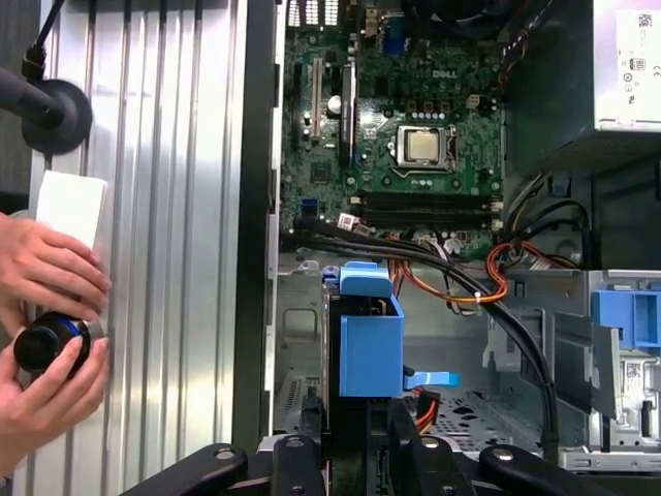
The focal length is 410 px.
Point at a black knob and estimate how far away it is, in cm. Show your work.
Position in the image: (42, 346)
Endpoints: (49, 366), (57, 314)
Size in pixels = √((57 − 49)² + (366 − 314)²) = 53 px
Actual size ≈ 5.3 cm
Depth = focal length × actual size / size in pixels = 410 × 5.3 / 53 = 41.0 cm
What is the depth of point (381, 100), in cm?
44.1
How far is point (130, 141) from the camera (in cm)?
45.1
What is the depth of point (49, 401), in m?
0.39
